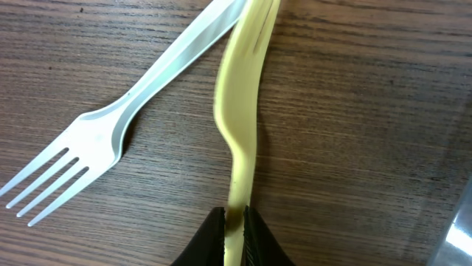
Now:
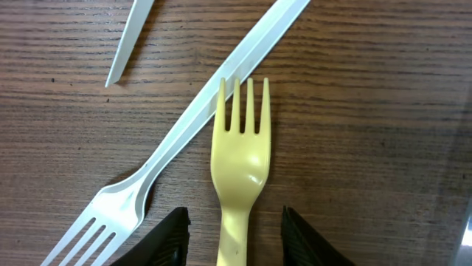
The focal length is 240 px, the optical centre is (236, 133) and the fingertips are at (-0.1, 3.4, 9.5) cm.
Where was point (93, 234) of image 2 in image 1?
[61, 167]
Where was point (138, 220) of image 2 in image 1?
[115, 156]
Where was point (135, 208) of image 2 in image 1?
[111, 142]
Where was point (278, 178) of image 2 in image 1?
[269, 116]
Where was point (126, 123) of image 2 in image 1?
[102, 40]
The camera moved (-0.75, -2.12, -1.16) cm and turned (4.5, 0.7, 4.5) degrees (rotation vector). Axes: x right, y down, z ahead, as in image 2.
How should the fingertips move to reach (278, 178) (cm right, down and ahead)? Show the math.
Match in image 1: (269, 116)
Lens distortion: small
Without the rotation = (269, 116) rotated by (-4.5, -0.7, -4.5) degrees = (265, 132)
Shift in y = 132 - 178 = -46 px
Pixels from centre = 132 - 133 = -1 px
Depth = (focal length * move down - pixels from centre * move ahead) / shift = (240 * (-2.12) - (-1) * (-1.16)) / (-46) = (-508.8 - 1.16) / (-46) = -509.96 / (-46) = 11.1 cm
Right of the camera = (x - centre x) * depth / focal length = (278 - 236) * 11.1 / 240 = 1.9 cm
Down from the camera = (y - centre y) * depth / focal length = (178 - 133) * 11.1 / 240 = 2.1 cm
From the fingertips = (right, down, depth) - fingertips = (1.9, 2.1, 11.1) - (-0.1, 3.4, 9.5) = (2.0, -1.3, 1.6) cm
Would the fingertips close on that exact spot? no
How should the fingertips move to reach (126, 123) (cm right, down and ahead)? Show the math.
Match in image 1: (102, 40)
Lens distortion: small
Without the rotation = (102, 40) rotated by (-4.5, -0.7, -4.5) degrees = (96, 71)
Shift in y = 71 - 123 = -52 px
Pixels from centre = 71 - 133 = -62 px
Depth = (focal length * move down - pixels from centre * move ahead) / shift = (240 * (-2.12) - (-62) * (-1.16)) / (-52) = (-508.8 - 71.92) / (-52) = -580.72 / (-52) = 11.2 cm
Right of the camera = (x - centre x) * depth / focal length = (126 - 236) * 11.2 / 240 = -5.1 cm
Down from the camera = (y - centre y) * depth / focal length = (123 - 133) * 11.2 / 240 = -0.5 cm
From the fingertips = (right, down, depth) - fingertips = (-5.1, -0.5, 11.2) - (-0.1, 3.4, 9.5) = (-5.0, -3.9, 1.7) cm
Would the fingertips close on that exact spot? no
